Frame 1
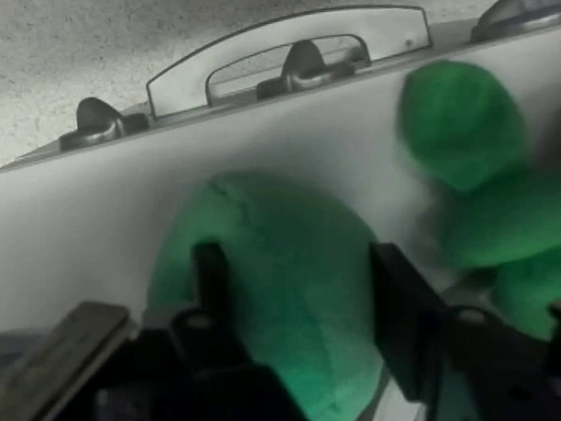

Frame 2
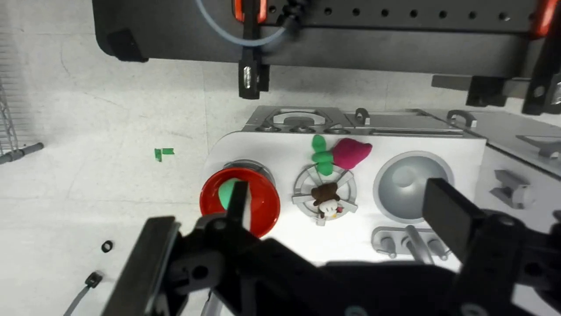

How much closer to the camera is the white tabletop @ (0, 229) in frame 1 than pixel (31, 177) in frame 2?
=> 101.6 centimeters
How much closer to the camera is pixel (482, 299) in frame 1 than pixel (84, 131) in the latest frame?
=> 96.1 centimeters
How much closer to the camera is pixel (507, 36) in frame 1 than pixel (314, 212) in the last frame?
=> 48.1 centimeters
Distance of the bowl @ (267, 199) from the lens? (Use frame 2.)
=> around 65.0 centimeters
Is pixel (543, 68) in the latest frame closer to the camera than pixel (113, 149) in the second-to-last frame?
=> no
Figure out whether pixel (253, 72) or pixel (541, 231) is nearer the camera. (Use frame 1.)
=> pixel (541, 231)
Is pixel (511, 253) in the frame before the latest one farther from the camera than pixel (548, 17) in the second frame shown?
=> no
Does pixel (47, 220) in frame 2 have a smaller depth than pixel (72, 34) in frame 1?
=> no
